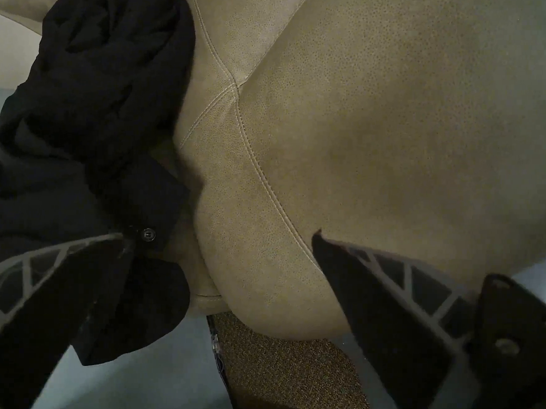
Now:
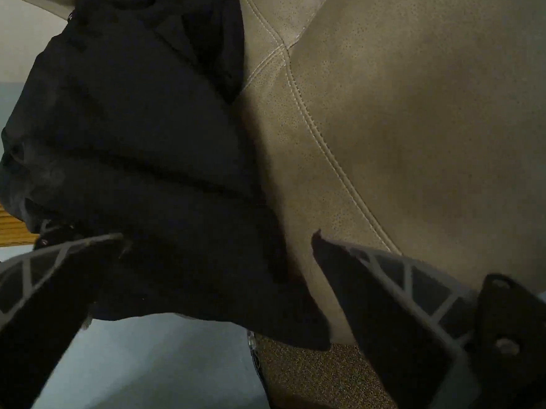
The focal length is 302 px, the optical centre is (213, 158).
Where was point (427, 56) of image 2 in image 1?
[333, 111]
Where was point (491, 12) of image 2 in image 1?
[382, 80]
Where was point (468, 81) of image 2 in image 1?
[361, 132]
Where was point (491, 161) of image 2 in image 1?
[377, 193]
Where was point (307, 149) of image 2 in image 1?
[248, 174]
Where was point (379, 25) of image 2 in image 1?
[302, 81]
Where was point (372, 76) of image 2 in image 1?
[295, 122]
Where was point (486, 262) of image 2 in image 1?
hidden
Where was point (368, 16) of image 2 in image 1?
[294, 73]
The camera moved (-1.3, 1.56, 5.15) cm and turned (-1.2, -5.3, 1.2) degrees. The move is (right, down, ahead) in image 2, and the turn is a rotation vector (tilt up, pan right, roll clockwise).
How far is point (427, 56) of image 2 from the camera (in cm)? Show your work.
In image 1: (333, 111)
Lens distortion: too large to triangulate
Depth ≈ 15.2 cm
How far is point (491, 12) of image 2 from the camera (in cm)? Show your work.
In image 1: (382, 80)
Lens distortion: too large to triangulate
Depth ≈ 11.9 cm
